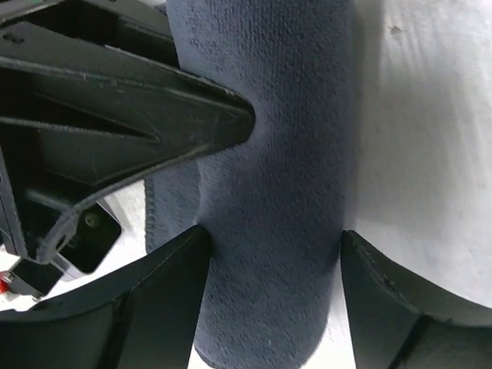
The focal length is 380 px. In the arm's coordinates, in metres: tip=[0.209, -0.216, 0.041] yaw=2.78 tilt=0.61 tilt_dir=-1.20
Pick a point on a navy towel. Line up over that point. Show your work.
Navy towel: at (265, 31)
Spot straight below the gripper: (273, 236)
Offset right in the image ≈ 0.002 m
Offset up in the image ≈ 0.076 m
Image right, in the arm's axes = (cos(yaw), sin(yaw)) = (cos(2.78), sin(2.78)) = (-0.935, 0.354)
Image up, in the arm's axes = (-sin(yaw), cos(yaw)) = (-0.354, -0.935)
Move = offset right * image right + offset up * image up = 0.002 * (-0.935, 0.354) + 0.076 * (-0.354, -0.935) = (-0.029, -0.070) m
Target = tip + move = (0.209, -0.216) + (-0.029, -0.070) = (0.180, -0.286) m
Distance to move = sqrt((-0.029)^2 + (-0.070)^2) = 0.076 m
Already lined up (within 0.02 m)? 0.076 >= 0.02, so no
